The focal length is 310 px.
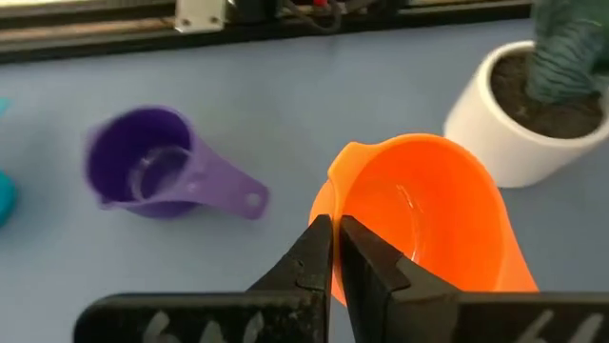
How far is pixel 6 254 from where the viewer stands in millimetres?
251

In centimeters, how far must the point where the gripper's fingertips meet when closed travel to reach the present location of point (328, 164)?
17.4

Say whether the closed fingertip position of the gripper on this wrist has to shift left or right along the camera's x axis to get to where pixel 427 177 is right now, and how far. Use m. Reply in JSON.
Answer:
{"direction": "right", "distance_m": 0.044}

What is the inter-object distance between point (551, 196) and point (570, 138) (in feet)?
0.241

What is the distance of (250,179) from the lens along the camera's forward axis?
0.229m

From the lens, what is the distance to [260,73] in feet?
1.074

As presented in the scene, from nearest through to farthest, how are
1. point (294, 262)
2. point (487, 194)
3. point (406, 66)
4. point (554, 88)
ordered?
point (294, 262), point (487, 194), point (554, 88), point (406, 66)

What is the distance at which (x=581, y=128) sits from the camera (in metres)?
0.216

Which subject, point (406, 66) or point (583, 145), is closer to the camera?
point (583, 145)

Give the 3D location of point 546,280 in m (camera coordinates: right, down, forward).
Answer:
(0.186, 0.082, 0.237)

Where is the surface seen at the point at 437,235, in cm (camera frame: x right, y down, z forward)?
(6.1, 2.9, 14.4)

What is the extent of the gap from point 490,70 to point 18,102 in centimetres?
44.6

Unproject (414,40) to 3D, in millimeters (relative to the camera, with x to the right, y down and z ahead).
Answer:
(120, -150, 342)

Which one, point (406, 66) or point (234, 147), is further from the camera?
point (406, 66)

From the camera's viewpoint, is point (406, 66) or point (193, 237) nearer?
point (193, 237)

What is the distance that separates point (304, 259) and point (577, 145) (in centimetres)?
23.0

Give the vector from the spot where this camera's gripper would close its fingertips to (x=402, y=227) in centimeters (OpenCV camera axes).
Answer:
(3.6, 0.6, 3.9)

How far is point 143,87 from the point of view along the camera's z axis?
1.057 ft

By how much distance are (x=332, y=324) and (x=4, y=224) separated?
289 mm

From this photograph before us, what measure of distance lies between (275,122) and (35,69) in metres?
0.276

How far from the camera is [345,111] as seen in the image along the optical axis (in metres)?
0.305

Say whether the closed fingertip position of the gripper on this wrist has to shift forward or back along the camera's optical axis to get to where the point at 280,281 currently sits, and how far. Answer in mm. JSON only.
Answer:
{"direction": "back", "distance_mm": 48}

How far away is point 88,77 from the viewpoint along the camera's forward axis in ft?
1.078

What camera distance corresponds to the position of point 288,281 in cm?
6.2

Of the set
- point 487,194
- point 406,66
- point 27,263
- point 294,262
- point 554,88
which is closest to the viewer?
point 294,262

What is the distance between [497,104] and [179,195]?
9.48 inches

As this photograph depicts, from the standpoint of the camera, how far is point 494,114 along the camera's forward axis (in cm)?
22.0
